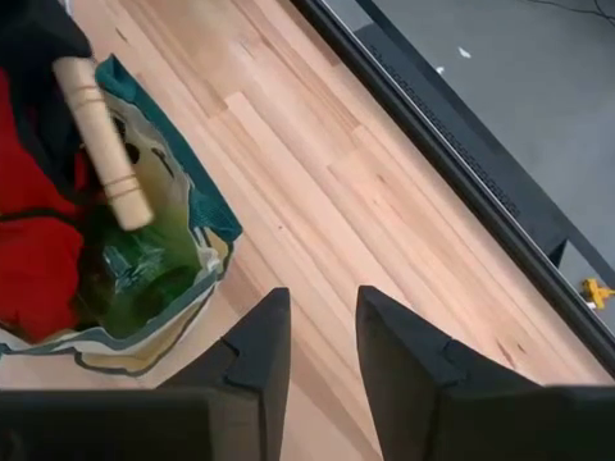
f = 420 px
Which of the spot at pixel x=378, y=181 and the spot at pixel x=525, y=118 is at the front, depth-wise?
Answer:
spot at pixel x=378, y=181
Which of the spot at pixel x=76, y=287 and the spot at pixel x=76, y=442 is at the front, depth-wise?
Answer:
spot at pixel x=76, y=442
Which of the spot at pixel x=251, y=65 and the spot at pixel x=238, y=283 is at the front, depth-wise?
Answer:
spot at pixel x=238, y=283
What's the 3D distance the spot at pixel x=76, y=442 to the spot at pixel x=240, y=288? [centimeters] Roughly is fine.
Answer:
35
